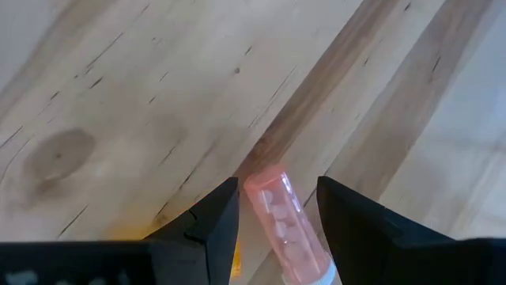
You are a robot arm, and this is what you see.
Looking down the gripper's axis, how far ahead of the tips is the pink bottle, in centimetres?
1.2 centimeters
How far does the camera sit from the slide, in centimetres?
can't see any slide
